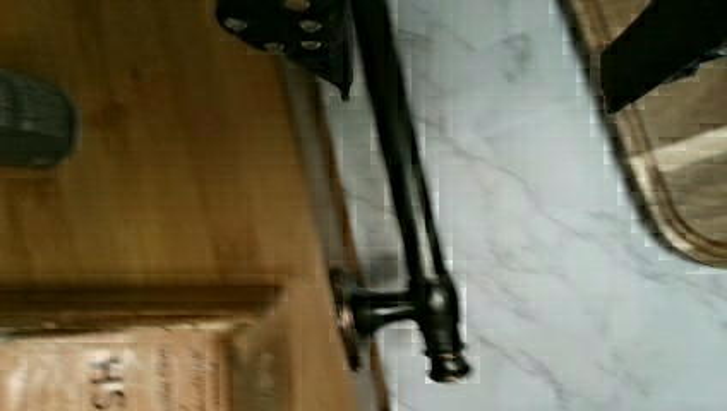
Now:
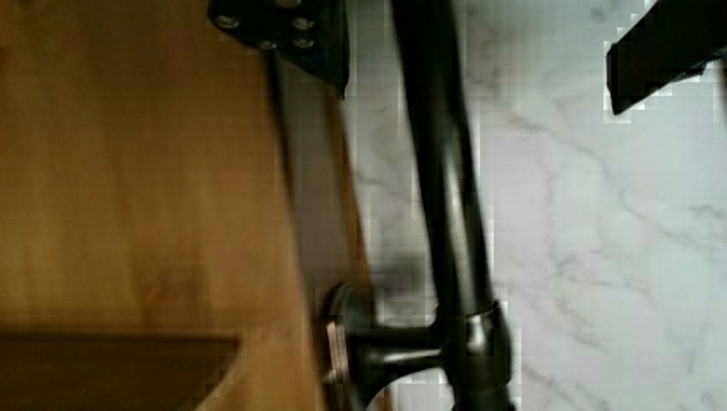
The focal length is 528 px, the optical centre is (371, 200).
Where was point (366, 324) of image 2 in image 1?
[361, 290]
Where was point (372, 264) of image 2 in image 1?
[360, 263]
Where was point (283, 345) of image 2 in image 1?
[309, 286]
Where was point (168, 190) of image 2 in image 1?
[236, 190]
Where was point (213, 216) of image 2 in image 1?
[264, 206]
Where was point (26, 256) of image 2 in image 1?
[140, 236]
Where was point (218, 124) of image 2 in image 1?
[268, 148]
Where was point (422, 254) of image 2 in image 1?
[396, 252]
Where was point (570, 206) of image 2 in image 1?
[504, 214]
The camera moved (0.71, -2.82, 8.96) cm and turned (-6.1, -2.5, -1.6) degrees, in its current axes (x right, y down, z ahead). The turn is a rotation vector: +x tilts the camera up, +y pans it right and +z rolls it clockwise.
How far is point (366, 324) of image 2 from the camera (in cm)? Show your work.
Match in image 1: (361, 290)
Lens distortion: small
With the camera's turn undone = (361, 290) rotated by (6.1, 2.5, 1.6) degrees = (382, 233)
Disparity in y = 233 - 324 = -91 px
Pixels from centre = 233 - 200 = 33 px
Depth = (focal length · move down - pixels from centre · move ahead) / disparity = (528 · (-2.82) - 33 · 8.96) / (-91) = (-1488.96 - 295.68) / (-91) = -1784.64 / (-91) = 19.6 cm
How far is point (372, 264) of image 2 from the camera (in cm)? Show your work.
Match in image 1: (360, 263)
Lens distortion: small
With the camera's turn undone = (360, 263) rotated by (6.1, 2.5, 1.6) degrees = (382, 206)
Disparity in y = 206 - 264 = -58 px
Pixels from centre = 206 - 200 = 6 px
Depth = (focal length · move down - pixels from centre · move ahead) / disparity = (528 · (-2.82) - 6 · 8.96) / (-58) = (-1488.96 - 53.76) / (-58) = -1542.72 / (-58) = 26.6 cm
